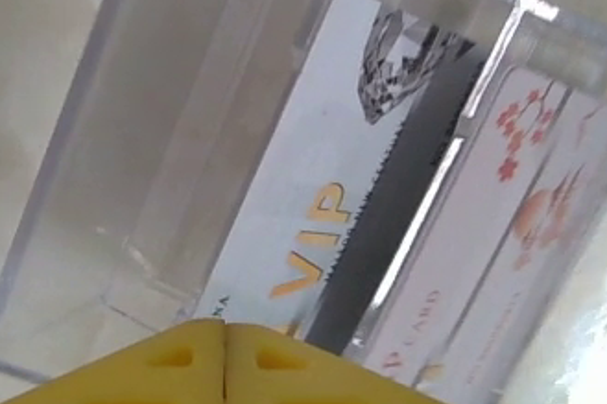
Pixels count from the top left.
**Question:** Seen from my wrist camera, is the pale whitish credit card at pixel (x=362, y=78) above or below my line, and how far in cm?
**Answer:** up 1.5

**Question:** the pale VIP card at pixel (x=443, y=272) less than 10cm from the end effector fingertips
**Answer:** yes

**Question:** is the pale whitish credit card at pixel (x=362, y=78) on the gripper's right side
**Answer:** yes

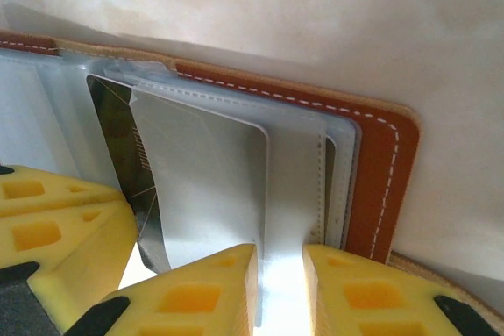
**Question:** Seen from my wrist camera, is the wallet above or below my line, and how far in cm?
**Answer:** up 3.0

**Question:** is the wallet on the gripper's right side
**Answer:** no

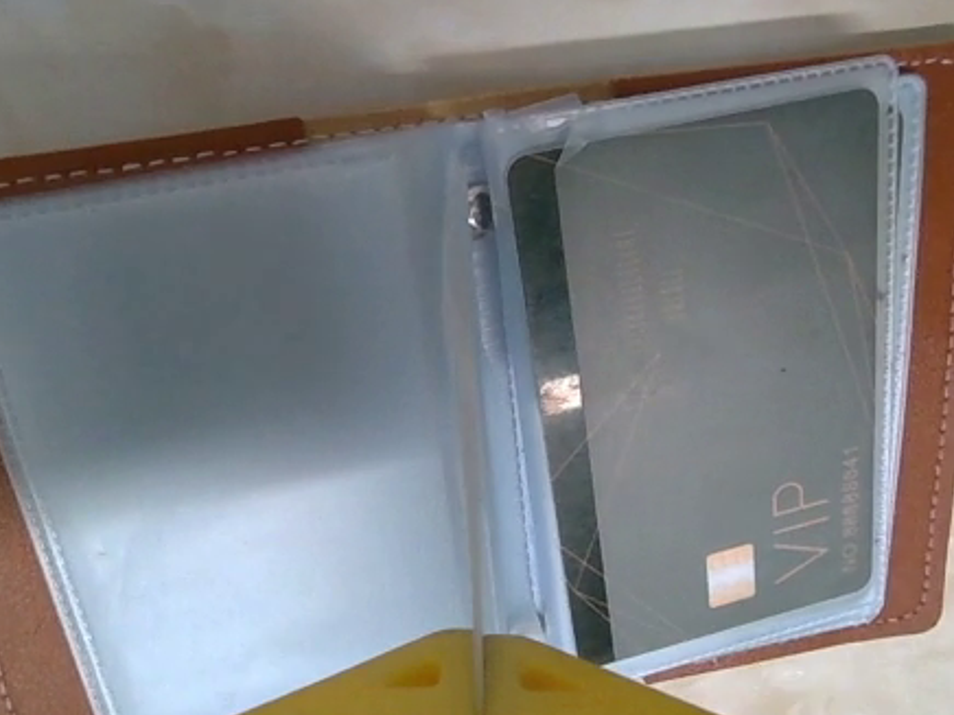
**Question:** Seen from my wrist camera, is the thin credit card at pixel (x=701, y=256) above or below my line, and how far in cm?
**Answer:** up 3.2

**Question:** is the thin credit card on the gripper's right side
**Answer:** yes

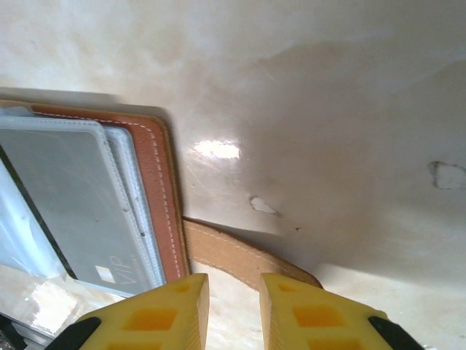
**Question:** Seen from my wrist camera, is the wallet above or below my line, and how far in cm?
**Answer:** up 3.2

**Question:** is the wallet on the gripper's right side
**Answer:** no

